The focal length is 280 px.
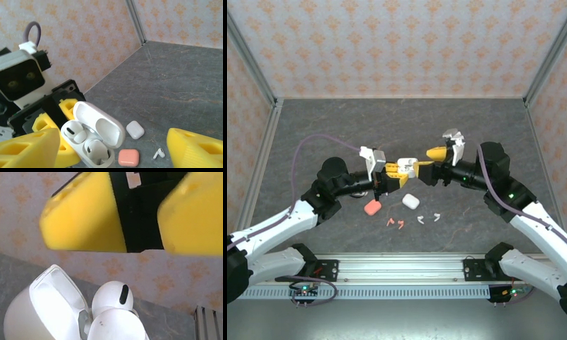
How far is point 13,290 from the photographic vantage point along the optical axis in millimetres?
607

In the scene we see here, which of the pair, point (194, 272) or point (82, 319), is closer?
point (82, 319)

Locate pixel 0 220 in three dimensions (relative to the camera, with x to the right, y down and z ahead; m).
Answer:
(-0.308, -0.098, 0.780)

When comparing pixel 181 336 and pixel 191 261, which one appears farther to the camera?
pixel 191 261

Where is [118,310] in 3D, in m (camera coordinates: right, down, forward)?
(0.002, 0.014, 0.070)

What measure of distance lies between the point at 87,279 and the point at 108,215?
24.19 inches

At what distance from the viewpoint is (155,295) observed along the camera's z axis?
0.745m

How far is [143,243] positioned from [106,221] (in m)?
0.039

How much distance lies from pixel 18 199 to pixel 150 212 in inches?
24.95

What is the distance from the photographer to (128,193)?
18.4cm

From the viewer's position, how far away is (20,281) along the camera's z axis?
2.119 ft

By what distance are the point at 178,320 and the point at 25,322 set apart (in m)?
0.625

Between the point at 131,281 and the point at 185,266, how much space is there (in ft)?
0.485

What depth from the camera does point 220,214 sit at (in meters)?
0.082

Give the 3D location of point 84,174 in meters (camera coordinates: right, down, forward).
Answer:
(-0.016, -0.050, 0.173)

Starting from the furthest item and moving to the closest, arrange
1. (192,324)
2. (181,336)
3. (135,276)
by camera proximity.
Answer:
(135,276)
(192,324)
(181,336)

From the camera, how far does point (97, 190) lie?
0.543 feet

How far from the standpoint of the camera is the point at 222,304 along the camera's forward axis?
71.0 cm

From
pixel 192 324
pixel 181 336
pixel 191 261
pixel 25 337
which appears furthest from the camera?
pixel 191 261

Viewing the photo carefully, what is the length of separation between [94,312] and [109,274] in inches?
26.78

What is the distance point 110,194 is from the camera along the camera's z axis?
0.173 meters

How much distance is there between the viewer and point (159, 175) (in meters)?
0.184

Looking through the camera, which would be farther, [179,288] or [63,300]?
[179,288]
